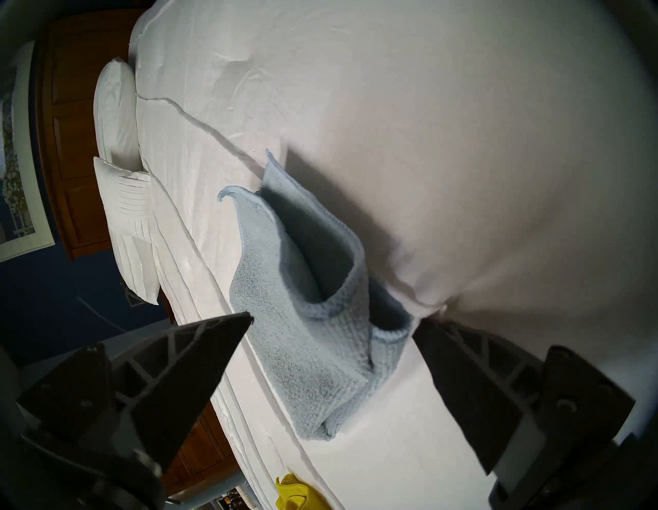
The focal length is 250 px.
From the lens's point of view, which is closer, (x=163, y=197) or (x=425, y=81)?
(x=425, y=81)

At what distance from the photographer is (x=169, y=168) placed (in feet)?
1.607

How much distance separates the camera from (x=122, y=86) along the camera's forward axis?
75.6cm

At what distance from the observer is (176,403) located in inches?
2.45

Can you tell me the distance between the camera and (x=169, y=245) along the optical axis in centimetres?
71.5

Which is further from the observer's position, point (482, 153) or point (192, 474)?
point (192, 474)

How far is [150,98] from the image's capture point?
55.6cm

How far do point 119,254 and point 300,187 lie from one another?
1.500m

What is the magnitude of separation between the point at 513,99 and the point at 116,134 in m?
1.237

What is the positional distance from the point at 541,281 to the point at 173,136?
52.3 centimetres

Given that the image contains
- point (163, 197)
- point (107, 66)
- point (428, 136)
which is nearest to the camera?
point (428, 136)

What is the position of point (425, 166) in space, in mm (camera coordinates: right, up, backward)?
(35, 30, -87)

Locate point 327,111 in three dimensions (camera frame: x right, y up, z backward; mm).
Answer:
(1, 68, -119)

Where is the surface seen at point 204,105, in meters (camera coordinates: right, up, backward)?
(-0.139, 0.166, -0.267)

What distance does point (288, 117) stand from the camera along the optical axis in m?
0.146

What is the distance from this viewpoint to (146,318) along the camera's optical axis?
2.318 metres

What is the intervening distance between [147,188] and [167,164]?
50.5 centimetres

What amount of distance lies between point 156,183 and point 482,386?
82.7 cm

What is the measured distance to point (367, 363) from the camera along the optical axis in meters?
0.110

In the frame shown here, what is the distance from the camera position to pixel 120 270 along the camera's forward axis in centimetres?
127.4

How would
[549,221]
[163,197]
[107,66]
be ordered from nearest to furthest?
[549,221], [163,197], [107,66]

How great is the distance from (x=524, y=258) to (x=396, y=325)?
56 millimetres

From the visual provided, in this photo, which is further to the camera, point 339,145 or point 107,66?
point 107,66
